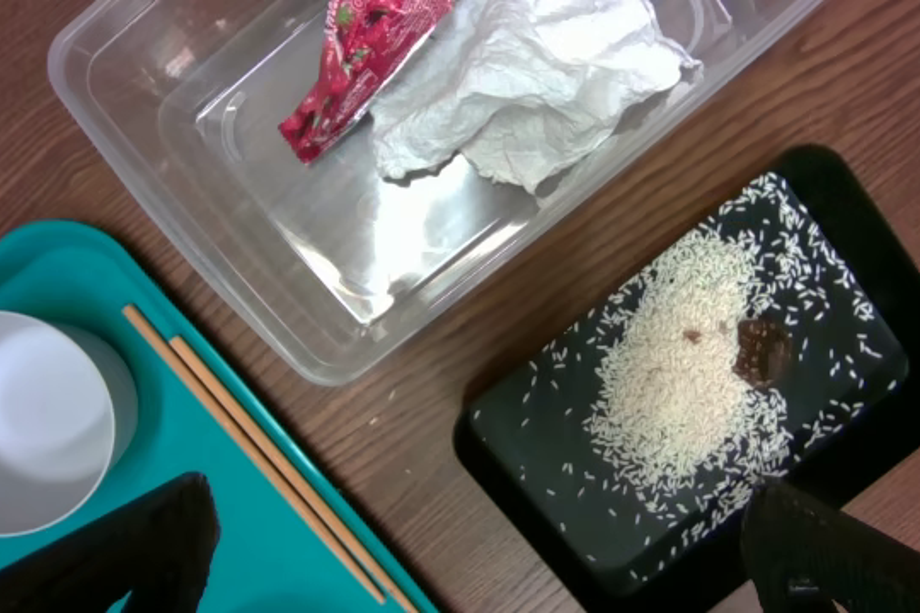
Left or right of the gripper: the black tray at 908,416?
Answer:
right
Find the gripper displacement, left-right and up-down in the camera view, that aligns it with the red wrapper at 377,28. No need to be exact.
Answer:
left by 0.05m and up by 0.08m
The smaller white dish at 36,397, left or right of the fingertips, and how much? No need to be exact.
Answer:
left by 0.26m
How far do I need to slide sideways to line up with the teal tray at 57,273? No need to be exact.
Answer:
left by 0.25m
